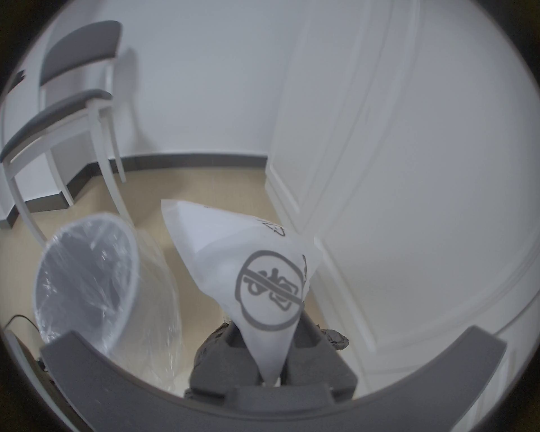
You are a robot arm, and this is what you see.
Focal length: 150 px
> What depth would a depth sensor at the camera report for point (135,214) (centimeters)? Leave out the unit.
43.8
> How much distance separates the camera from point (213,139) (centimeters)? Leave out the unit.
68.2
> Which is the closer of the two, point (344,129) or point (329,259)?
point (344,129)
